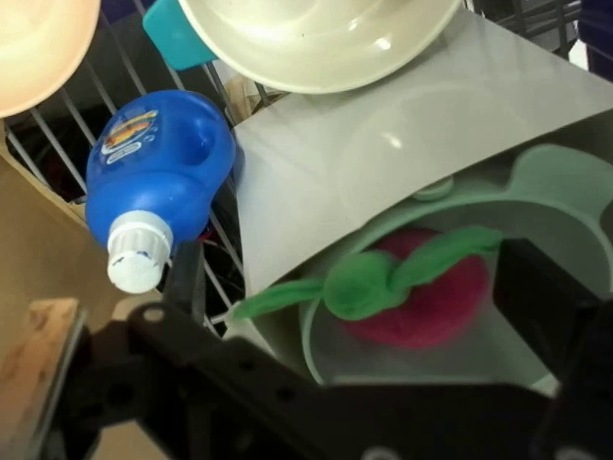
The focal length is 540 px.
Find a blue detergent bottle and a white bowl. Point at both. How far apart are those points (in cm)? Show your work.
Blue detergent bottle: at (160, 162), depth ≈ 22.4 cm
White bowl: at (313, 32), depth ≈ 27.5 cm
Gap across the image ≈ 9.9 cm
Depth gap = 27.5 - 22.4 = 5.1 cm
Distance = √(gap across the image² + depth gap²) = √(9.9² + 5.1²) = 11.1 cm
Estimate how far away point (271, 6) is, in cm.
27.2
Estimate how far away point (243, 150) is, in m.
0.270
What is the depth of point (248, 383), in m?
0.088
